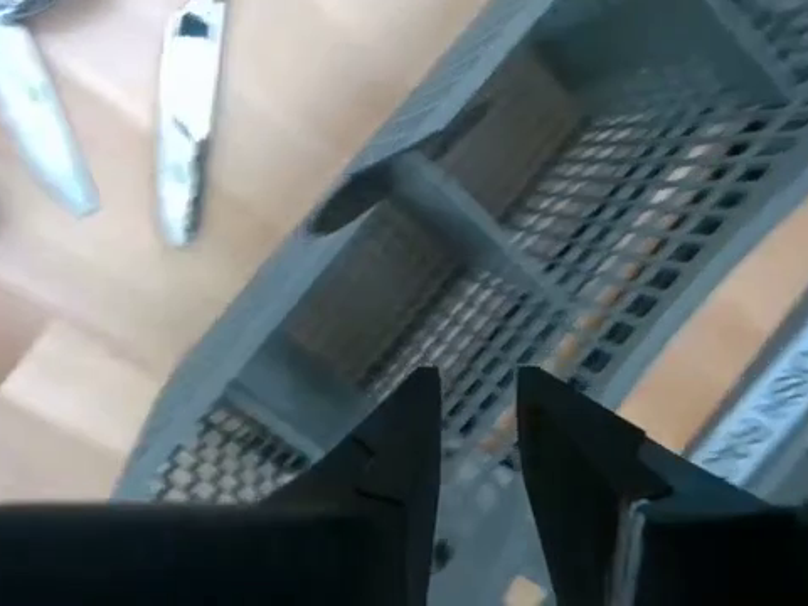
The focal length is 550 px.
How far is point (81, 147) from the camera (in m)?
0.242
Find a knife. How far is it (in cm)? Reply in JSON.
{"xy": [191, 59], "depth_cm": 24.6}
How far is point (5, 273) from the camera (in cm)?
24.4
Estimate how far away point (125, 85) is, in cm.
24.2
